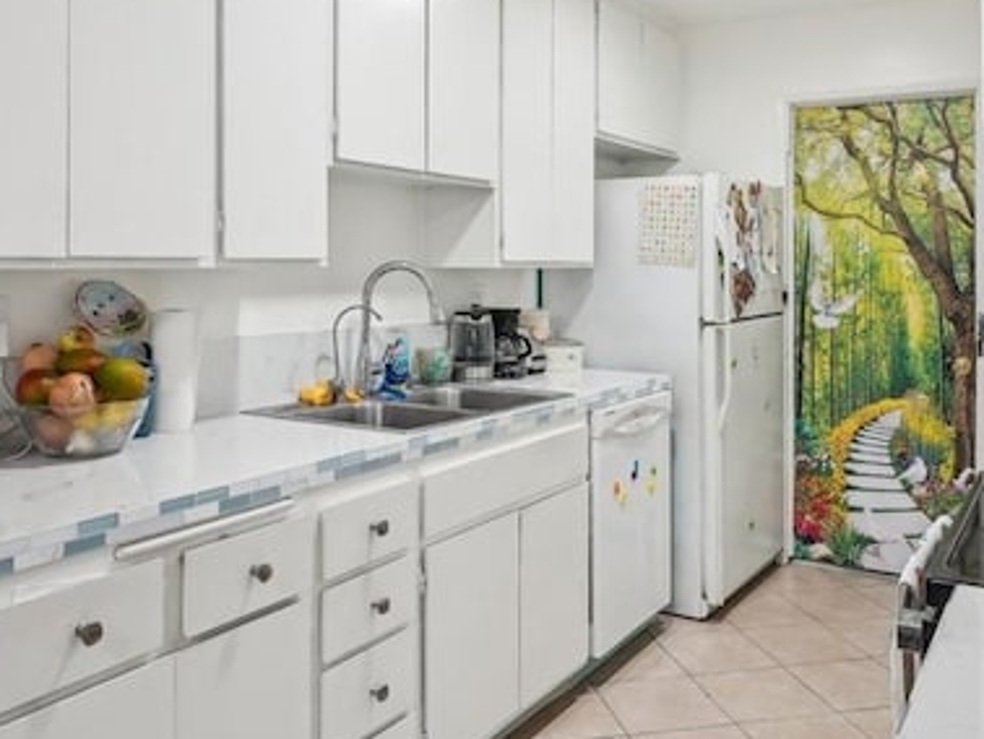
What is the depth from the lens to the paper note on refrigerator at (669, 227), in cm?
356.1
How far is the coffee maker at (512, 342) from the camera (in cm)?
340.7
